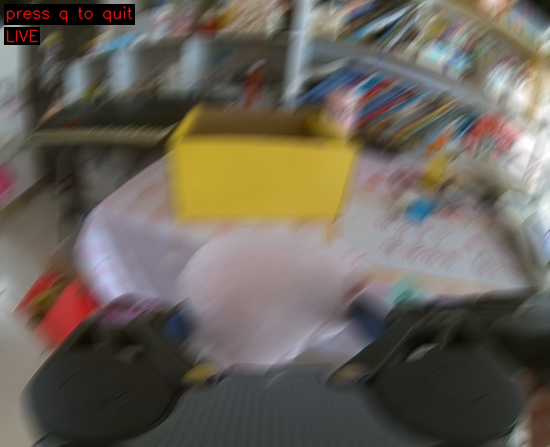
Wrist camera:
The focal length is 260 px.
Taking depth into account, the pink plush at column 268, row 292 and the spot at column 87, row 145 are 32.8 in apart.
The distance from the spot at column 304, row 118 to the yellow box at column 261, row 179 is 9.4 in.
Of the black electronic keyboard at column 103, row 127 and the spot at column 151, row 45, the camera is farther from the spot at column 151, row 45.
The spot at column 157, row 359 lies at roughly 2.6 in from the camera.
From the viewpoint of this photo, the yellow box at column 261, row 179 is 12.3 in away.
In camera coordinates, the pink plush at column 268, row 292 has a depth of 4.3 in.
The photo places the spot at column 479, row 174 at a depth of 23.5 in.
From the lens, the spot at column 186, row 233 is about 12.7 in away.
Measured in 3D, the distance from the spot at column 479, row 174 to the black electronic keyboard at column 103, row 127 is 47.6 in.
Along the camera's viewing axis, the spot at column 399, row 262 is 12.8 in out.
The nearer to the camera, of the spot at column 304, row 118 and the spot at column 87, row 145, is the spot at column 304, row 118.
